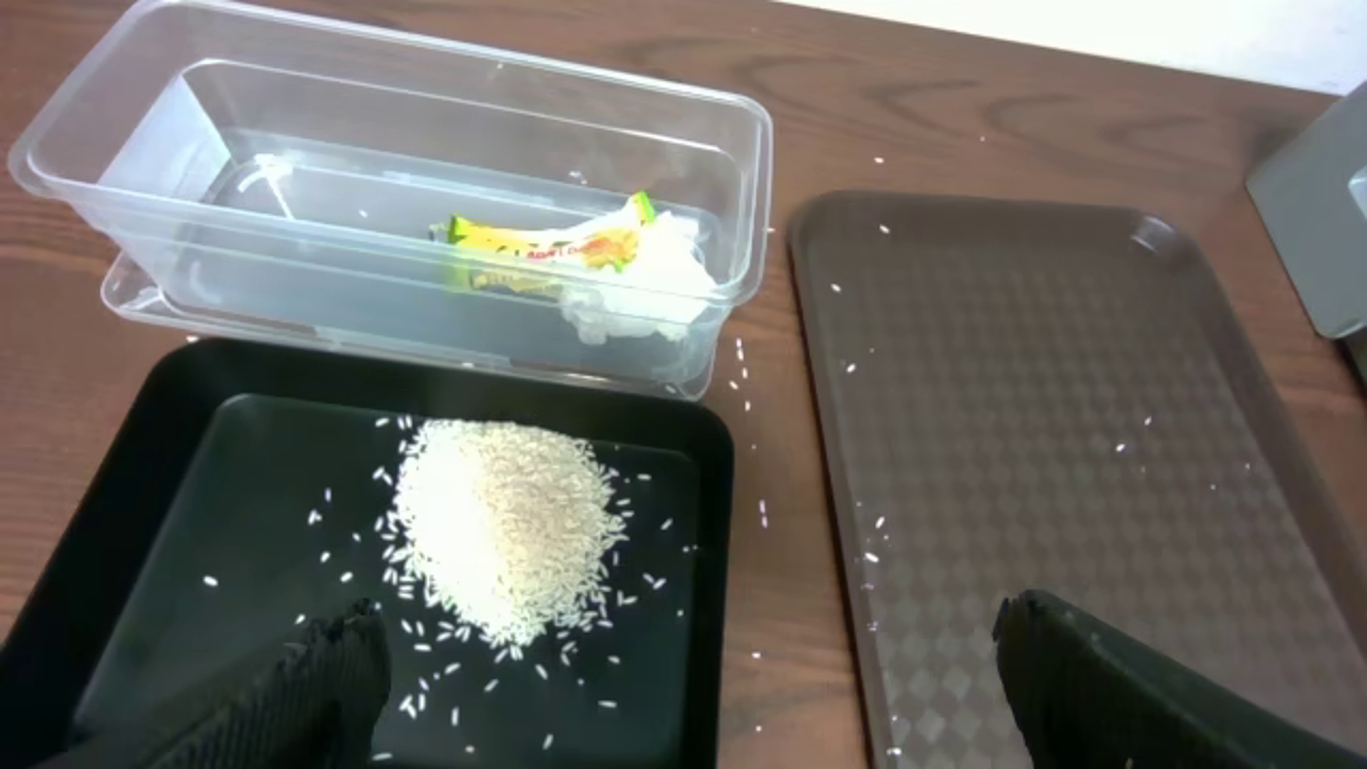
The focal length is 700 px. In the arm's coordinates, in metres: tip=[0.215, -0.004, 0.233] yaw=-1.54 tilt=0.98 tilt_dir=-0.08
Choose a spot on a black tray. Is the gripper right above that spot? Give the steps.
Black tray: pixel (195, 430)
Spot straight below the gripper: (600, 731)
Error right in the picture ≈ -0.206 m
Error up in the picture ≈ 0.128 m
Picture right, in the arm's axes = (cos(yaw), sin(yaw)) = (cos(-1.54), sin(-1.54)) = (0.031, -1.000)
Picture up, in the arm's axes = (-sin(yaw), cos(yaw)) = (1.000, 0.031)
Move = error right * picture right + error up * picture up = -0.206 * (0.031, -1.000) + 0.128 * (1.000, 0.031) = (0.122, 0.210) m
Target = tip + move = (0.215, -0.004) + (0.122, 0.210) = (0.337, 0.206) m
Distance to move = sqrt(0.122^2 + 0.210^2) = 0.243 m
Lined up (within 0.02 m)? 0.243 >= 0.02, so no
